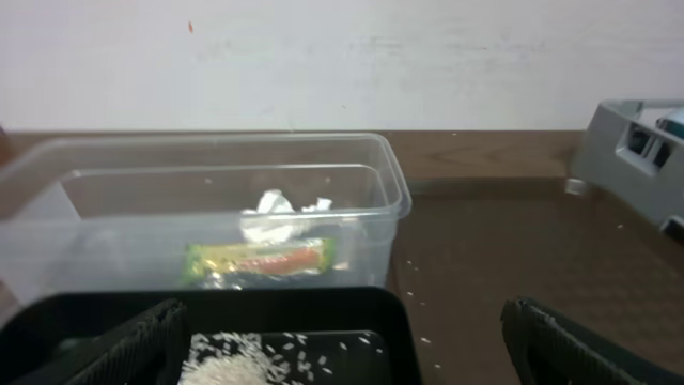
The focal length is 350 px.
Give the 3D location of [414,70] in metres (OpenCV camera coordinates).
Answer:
(0.111, -0.199, 0.562)

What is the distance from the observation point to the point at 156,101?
57.0 centimetres

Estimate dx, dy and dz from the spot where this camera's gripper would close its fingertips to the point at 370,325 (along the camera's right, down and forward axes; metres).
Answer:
(0.020, 0.069, 0.174)

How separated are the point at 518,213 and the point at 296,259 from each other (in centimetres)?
28.3

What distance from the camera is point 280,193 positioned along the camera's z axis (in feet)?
1.112

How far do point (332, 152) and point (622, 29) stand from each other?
0.540 metres

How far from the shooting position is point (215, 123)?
594mm

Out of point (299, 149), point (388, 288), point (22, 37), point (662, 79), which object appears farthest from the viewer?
point (662, 79)

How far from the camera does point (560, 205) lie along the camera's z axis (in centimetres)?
42.2

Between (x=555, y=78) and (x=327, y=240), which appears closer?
(x=327, y=240)

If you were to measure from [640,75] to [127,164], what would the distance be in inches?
30.53

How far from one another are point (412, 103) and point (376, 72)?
8.1 centimetres

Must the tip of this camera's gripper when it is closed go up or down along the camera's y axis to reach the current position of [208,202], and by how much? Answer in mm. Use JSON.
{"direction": "up", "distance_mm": 23}

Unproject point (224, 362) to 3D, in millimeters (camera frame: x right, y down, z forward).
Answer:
(-86, 121, 247)

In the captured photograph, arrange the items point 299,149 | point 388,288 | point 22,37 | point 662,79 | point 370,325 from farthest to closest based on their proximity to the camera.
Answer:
point 662,79
point 22,37
point 299,149
point 388,288
point 370,325

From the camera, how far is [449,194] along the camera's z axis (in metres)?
0.438

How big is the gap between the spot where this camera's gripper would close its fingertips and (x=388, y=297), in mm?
166

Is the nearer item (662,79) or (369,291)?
(369,291)

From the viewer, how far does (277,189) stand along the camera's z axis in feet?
1.198

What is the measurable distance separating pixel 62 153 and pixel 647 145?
1.998 ft

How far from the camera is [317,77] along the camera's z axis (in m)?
0.561

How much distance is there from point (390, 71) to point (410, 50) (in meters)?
0.043

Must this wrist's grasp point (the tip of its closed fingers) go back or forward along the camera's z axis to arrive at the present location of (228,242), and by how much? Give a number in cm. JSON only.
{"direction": "forward", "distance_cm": 14.4}

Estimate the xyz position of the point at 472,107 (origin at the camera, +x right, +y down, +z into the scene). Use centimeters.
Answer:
(22.1, -14.8, 59.9)

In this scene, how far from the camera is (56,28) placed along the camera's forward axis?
1.669 feet

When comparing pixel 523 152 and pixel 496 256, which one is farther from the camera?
pixel 523 152

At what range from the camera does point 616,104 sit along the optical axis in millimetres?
459
